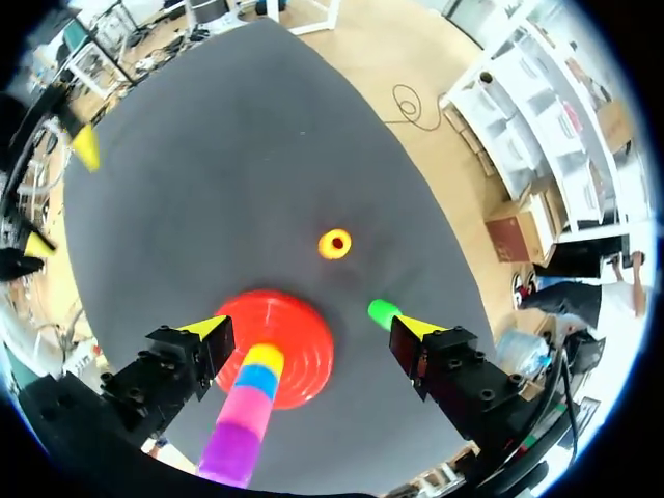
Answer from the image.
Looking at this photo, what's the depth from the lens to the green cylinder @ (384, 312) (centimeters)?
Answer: around 23.5 cm
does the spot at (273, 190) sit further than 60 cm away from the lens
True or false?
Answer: false
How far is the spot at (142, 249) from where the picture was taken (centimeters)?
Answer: around 26.0 cm
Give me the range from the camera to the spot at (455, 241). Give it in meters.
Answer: around 0.289 m
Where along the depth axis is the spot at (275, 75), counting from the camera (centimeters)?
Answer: around 28.7 cm
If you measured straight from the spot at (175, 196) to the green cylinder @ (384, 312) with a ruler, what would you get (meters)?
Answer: around 0.323 m
